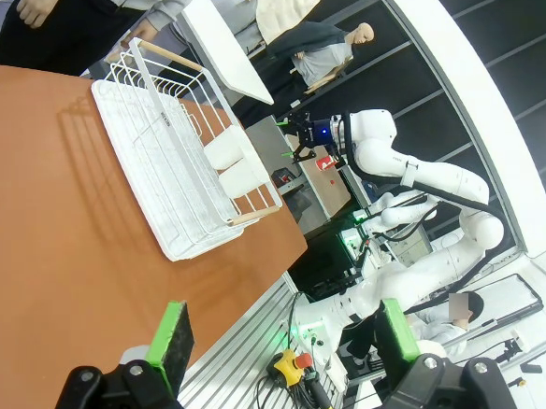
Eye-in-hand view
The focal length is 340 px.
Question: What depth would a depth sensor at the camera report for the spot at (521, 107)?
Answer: 3.30 meters

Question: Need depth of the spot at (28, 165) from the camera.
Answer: 0.37 meters

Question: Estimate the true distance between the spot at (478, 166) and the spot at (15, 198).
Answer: 4.49 meters

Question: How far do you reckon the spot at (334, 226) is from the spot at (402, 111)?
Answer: 2.26 meters

